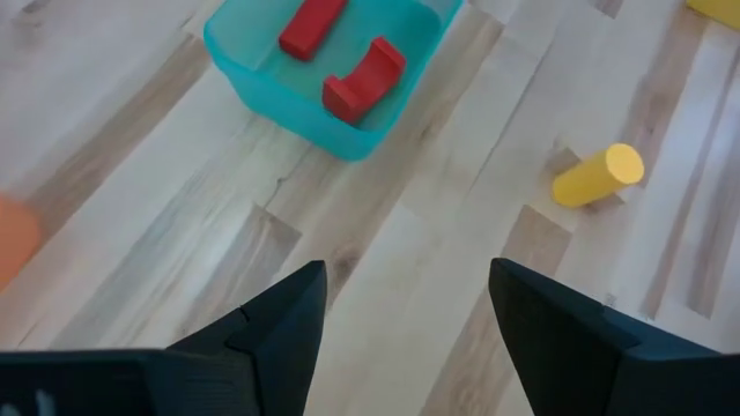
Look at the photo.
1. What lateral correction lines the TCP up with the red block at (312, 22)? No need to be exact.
I'd say 6 cm left.
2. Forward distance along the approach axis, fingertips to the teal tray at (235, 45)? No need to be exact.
It's 18 cm.
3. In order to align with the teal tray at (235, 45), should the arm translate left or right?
Confirmed: left.
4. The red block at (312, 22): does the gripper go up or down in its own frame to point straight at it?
Move up.
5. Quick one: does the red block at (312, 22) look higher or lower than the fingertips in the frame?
The red block at (312, 22) is higher in the frame.
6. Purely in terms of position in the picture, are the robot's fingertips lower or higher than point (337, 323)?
In the picture, the robot's fingertips appear higher than point (337, 323).
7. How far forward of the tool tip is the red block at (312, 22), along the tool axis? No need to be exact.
About 23 cm.
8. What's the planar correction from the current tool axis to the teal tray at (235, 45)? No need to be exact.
It's 10 cm left and 8 cm up.
